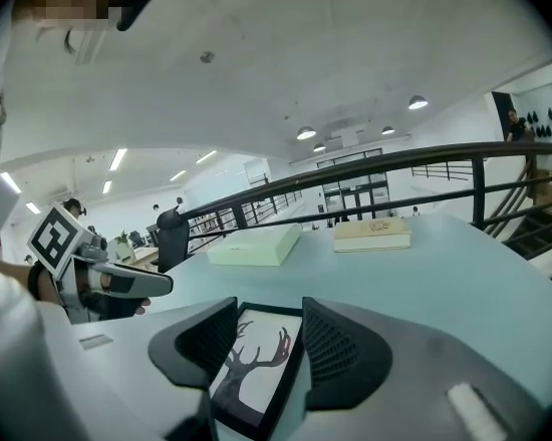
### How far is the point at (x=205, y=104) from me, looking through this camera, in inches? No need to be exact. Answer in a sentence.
In this image, the depth of the point at (x=205, y=104) is roughly 87 in.

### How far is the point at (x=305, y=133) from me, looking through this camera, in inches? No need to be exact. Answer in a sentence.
In this image, the depth of the point at (x=305, y=133) is roughly 139 in.

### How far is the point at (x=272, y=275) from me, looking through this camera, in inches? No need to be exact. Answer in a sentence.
In this image, the depth of the point at (x=272, y=275) is roughly 16 in.

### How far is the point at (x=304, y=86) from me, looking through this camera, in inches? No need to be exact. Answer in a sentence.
In this image, the depth of the point at (x=304, y=86) is roughly 114 in.

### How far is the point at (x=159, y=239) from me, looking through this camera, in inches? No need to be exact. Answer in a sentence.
In this image, the depth of the point at (x=159, y=239) is roughly 45 in.

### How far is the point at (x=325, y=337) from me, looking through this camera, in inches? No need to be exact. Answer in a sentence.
In this image, the depth of the point at (x=325, y=337) is roughly 3 in.

